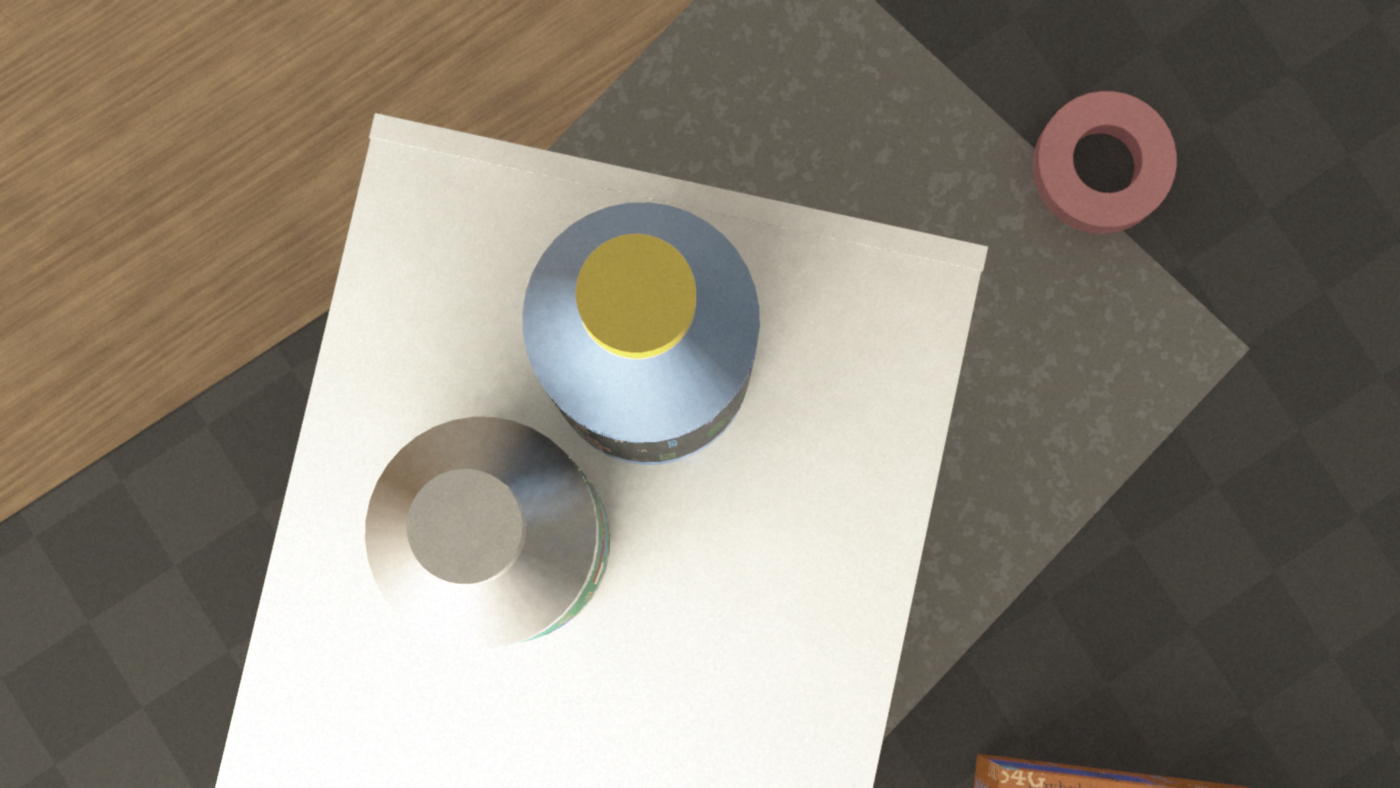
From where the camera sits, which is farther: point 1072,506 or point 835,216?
point 1072,506

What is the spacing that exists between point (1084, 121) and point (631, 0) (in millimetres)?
869

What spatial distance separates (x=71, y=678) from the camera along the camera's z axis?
3.285ft

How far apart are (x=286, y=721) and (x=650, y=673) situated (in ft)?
0.384

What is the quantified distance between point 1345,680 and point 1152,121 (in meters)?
0.270

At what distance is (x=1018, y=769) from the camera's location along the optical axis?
0.920m

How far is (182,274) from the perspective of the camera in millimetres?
1797

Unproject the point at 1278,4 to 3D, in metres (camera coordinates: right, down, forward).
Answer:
(0.272, -0.183, 1.031)

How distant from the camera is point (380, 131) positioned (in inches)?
28.26

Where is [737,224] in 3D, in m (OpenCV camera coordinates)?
(0.012, -0.055, 0.715)

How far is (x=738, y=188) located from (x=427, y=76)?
2.768 ft

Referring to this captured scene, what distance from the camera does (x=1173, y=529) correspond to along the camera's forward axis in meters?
1.008

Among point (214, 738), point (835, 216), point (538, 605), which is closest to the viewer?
point (538, 605)

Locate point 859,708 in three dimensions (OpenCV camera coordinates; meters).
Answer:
(0.051, 0.100, 0.700)

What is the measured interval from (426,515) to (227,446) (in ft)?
1.529

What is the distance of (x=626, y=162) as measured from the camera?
3.358 ft

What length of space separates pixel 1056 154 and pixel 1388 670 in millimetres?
280

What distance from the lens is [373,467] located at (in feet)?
2.322

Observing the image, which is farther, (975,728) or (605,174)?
(975,728)

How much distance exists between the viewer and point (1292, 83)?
40.46 inches

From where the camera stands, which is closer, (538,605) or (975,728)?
(538,605)

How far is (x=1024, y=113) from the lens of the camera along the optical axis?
102.6 cm

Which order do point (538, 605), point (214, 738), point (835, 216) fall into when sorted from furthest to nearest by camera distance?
1. point (214, 738)
2. point (835, 216)
3. point (538, 605)
